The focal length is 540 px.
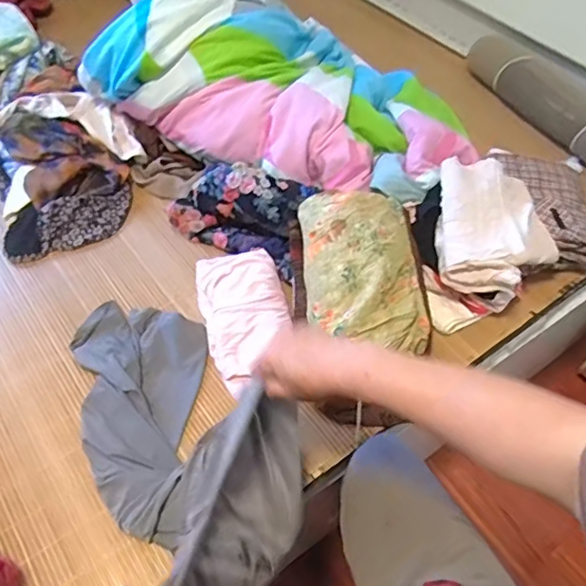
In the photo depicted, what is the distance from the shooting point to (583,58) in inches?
56.35

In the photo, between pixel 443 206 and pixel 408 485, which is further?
pixel 443 206

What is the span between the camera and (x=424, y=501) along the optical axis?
2.025 ft

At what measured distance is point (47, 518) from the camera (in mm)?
654

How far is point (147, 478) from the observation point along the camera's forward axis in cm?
67.8

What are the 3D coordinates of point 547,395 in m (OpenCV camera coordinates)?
(0.187, 0.076, 0.404)

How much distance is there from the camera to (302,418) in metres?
0.745

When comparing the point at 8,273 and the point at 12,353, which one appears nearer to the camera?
the point at 12,353

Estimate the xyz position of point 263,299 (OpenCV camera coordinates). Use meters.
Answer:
(-0.046, 0.010, 0.823)

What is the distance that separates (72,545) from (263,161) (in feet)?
2.093

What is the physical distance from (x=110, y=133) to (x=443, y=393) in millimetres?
855

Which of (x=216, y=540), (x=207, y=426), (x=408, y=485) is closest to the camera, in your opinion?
(x=216, y=540)

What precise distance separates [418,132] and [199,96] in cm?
37.4

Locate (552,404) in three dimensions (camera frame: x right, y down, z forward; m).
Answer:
(0.186, 0.080, 0.393)

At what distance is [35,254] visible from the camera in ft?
2.967

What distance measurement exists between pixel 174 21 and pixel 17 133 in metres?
0.376

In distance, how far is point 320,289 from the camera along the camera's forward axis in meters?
0.766

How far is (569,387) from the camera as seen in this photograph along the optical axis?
131.5 centimetres

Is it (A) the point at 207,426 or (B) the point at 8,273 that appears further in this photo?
(B) the point at 8,273

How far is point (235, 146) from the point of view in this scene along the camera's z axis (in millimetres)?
947

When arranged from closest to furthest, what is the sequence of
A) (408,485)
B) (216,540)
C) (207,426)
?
(216,540), (408,485), (207,426)

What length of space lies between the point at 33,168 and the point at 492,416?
2.952ft

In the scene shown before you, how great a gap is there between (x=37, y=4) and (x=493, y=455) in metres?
1.520
